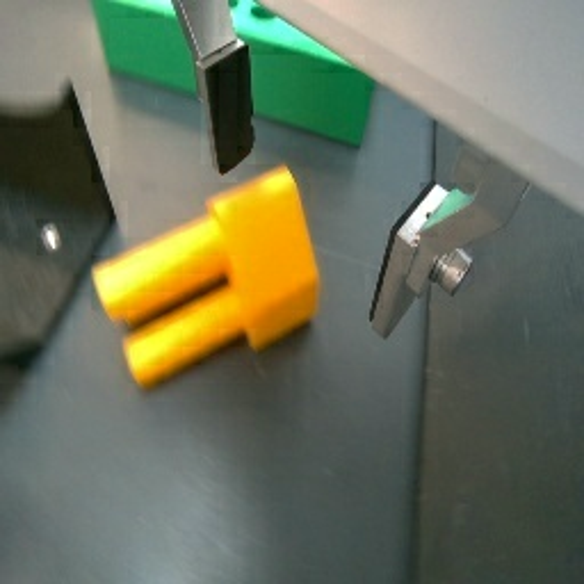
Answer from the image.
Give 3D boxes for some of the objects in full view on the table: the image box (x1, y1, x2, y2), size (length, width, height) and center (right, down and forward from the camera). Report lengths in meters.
- yellow plastic plug: [94, 167, 319, 388]; [0.101, 0.040, 0.062]; [-0.040, -0.001, 0.182] m

